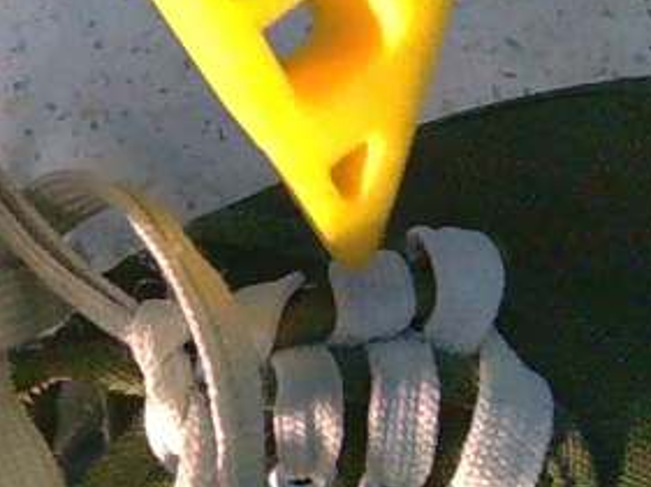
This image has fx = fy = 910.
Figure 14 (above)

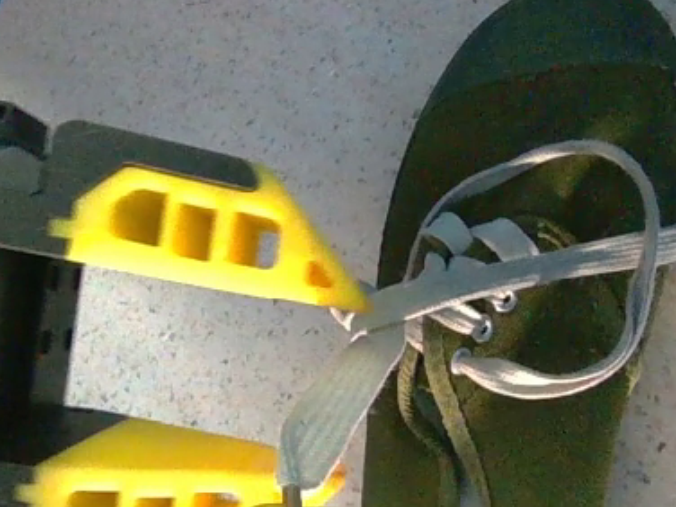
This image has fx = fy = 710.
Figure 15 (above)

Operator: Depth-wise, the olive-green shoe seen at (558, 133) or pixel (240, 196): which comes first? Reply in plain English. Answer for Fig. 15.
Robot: Pixel (240, 196) is nearer the lens.
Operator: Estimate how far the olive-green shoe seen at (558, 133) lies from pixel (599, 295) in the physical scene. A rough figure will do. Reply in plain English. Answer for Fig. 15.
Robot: Best guess: 56 millimetres.
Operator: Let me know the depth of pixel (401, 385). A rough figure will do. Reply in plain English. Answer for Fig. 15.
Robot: It's about 225 millimetres away.
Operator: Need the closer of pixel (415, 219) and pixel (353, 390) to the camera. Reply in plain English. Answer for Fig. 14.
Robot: Pixel (353, 390) is closer to the camera.
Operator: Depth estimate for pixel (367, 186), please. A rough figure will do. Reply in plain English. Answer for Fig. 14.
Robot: 94 millimetres.
